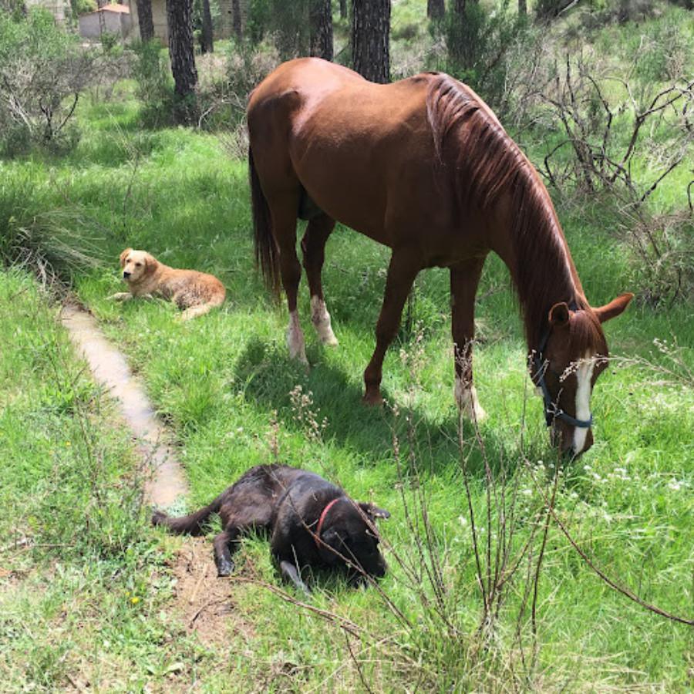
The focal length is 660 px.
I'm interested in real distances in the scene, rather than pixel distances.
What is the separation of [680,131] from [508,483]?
659 cm

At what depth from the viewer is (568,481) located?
11.3 ft

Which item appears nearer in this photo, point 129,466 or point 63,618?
point 63,618

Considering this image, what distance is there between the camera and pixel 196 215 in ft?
25.2

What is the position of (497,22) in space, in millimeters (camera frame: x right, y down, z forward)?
(2382, -5123, 10359)

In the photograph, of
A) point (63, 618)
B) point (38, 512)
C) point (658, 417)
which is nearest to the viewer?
point (63, 618)

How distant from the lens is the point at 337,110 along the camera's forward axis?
4.51m

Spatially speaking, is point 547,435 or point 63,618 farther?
point 547,435

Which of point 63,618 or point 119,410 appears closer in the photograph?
point 63,618

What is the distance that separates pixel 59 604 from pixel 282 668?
0.97 metres

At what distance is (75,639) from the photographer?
2.50m

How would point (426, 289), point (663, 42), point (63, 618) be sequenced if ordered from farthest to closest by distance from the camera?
point (663, 42), point (426, 289), point (63, 618)

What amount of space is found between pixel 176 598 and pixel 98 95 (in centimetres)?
1734

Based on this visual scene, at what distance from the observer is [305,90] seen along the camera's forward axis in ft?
16.0

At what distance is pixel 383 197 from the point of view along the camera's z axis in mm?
4176

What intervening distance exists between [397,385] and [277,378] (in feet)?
2.74

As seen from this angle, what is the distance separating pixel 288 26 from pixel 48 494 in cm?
1262

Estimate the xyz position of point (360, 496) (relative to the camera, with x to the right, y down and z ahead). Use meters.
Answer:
(0.07, 0.77, 3.38)

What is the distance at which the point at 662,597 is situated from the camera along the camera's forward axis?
264 cm

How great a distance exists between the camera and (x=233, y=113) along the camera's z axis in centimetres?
1255

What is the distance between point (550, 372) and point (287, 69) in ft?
11.2

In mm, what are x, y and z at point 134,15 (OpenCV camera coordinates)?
(-13263, -20677, 40938)

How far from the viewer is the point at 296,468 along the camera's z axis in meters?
3.36
